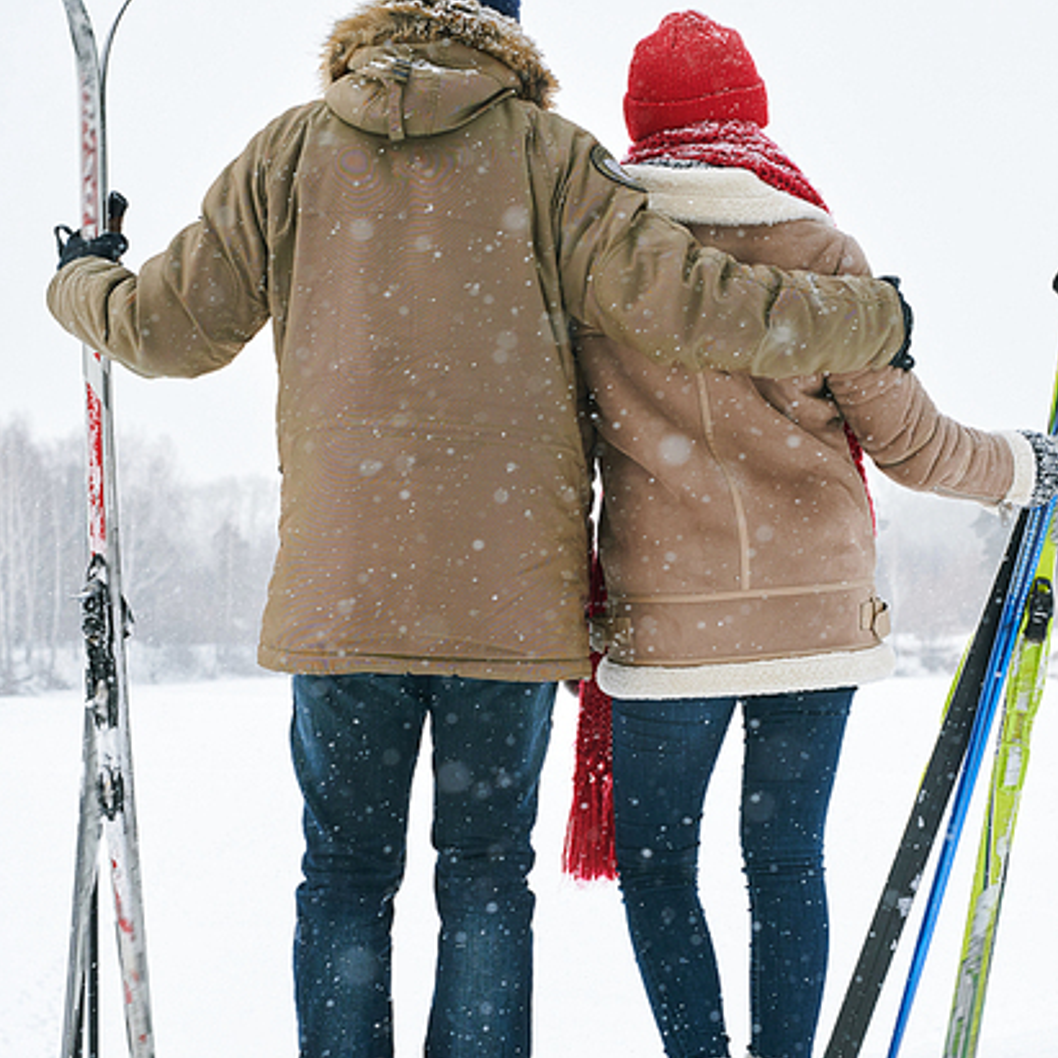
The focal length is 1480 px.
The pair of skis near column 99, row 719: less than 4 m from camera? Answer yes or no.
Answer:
yes
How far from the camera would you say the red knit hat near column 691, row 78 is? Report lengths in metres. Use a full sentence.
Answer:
Seen from the camera, the red knit hat near column 691, row 78 lies at a depth of 2.09 m.
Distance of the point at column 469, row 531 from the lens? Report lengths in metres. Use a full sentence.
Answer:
From the lens, the point at column 469, row 531 is about 1.85 m away.
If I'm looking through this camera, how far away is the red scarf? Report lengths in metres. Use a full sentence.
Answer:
From the viewpoint of this photo, the red scarf is 2.05 m away.
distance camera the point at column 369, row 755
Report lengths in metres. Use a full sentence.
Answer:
From the look of it, the point at column 369, row 755 is 1.87 m from the camera.
